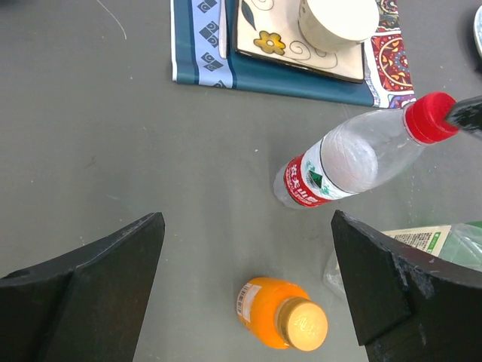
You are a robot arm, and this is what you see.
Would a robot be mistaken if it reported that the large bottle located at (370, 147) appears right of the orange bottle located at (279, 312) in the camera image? No.
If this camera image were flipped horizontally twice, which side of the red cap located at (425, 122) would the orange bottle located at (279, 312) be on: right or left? Left.
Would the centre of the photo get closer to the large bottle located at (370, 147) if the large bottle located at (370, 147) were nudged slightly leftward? Yes.
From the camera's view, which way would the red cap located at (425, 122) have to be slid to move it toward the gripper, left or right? Left.
